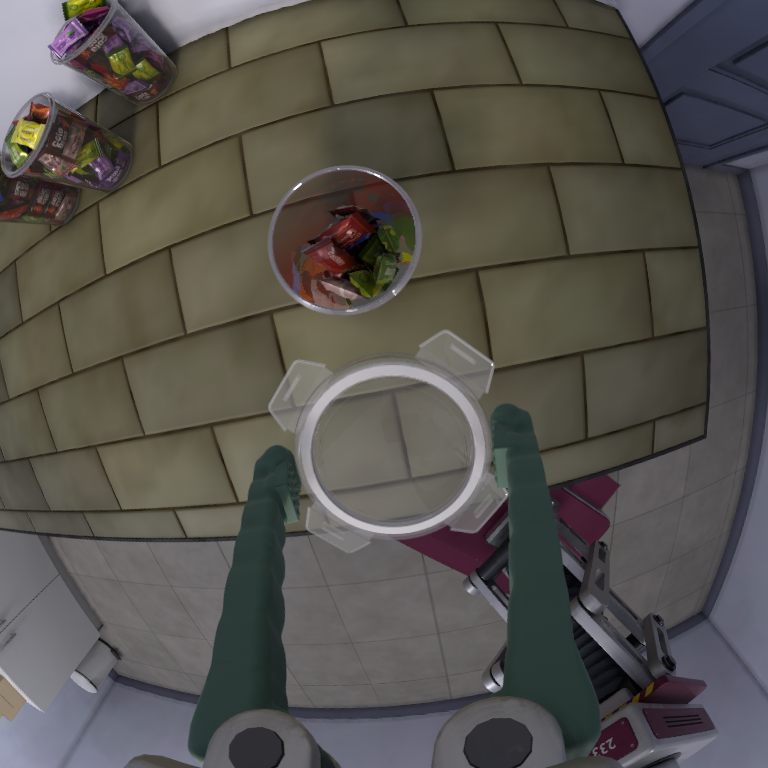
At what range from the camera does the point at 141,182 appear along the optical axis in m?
0.309

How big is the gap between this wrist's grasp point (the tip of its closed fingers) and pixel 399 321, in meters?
0.192

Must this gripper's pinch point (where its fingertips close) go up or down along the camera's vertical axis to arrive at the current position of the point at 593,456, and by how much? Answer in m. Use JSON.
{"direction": "down", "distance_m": 0.051}

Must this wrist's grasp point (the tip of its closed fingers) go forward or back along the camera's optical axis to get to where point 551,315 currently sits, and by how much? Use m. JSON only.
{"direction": "forward", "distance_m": 0.164}

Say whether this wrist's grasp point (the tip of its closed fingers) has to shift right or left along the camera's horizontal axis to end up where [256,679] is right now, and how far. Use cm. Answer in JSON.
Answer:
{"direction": "left", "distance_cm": 2.8}

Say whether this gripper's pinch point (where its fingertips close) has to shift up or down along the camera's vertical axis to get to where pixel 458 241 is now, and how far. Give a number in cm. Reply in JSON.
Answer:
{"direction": "up", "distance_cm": 16.4}

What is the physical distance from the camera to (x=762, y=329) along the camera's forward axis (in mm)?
1007

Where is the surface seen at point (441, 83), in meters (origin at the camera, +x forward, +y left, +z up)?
(0.284, -0.058, 0.304)

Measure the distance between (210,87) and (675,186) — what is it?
1.782ft

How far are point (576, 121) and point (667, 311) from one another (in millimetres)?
233

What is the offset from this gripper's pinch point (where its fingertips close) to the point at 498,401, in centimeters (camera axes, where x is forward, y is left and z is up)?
(18.5, -11.0, 1.3)

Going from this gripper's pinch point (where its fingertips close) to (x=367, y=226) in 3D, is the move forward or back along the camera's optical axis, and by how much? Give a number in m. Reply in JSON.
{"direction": "forward", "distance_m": 0.064}

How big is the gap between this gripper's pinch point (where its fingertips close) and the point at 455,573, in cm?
135.6

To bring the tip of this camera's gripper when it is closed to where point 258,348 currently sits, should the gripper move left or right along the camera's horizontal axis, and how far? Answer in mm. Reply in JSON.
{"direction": "left", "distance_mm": 128}

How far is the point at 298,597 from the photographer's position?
1344mm

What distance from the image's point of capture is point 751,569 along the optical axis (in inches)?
41.86

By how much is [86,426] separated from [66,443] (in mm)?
64

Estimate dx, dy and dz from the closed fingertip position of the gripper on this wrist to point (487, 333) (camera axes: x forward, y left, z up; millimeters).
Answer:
(171, -95, 79)

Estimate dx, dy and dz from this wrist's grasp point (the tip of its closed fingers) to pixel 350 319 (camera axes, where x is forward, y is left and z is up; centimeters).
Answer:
(17.1, 3.5, 9.1)

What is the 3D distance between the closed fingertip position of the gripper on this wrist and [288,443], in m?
0.227
